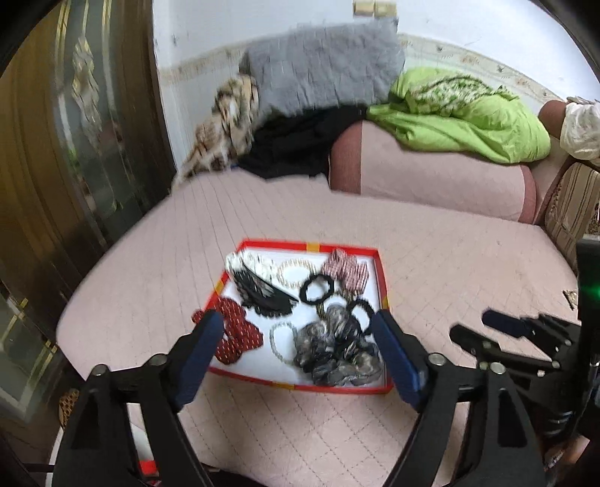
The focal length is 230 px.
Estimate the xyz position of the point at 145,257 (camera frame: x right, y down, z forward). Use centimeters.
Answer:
(-36.9, 1.5, 46.9)

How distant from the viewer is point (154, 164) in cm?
93.5

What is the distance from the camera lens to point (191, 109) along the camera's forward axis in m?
0.927

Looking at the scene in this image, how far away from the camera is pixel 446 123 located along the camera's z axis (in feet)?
1.708

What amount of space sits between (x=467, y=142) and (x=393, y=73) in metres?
0.331

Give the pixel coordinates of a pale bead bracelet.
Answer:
(278, 343)

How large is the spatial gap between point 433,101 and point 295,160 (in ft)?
1.645

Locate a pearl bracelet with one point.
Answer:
(294, 272)

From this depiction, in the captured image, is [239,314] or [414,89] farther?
[414,89]

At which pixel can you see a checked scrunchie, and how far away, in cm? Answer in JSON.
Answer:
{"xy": [347, 272], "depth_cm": 35.8}

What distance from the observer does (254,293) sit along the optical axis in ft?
1.065

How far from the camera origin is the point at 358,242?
47.8 cm

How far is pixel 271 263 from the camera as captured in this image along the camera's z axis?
0.398 m

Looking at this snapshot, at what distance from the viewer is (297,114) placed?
27.57 inches

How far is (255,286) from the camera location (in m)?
0.337

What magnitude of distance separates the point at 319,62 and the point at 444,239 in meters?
0.680

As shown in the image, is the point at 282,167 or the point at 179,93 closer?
the point at 282,167

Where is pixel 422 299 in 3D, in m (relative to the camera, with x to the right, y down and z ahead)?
(0.213, 0.082, 0.352)

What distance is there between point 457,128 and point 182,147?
126.0 centimetres

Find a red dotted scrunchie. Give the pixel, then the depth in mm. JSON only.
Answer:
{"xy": [236, 333], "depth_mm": 283}

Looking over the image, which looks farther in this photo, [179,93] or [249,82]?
[179,93]

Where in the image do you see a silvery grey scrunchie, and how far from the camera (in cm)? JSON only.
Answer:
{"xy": [334, 350], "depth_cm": 24.2}
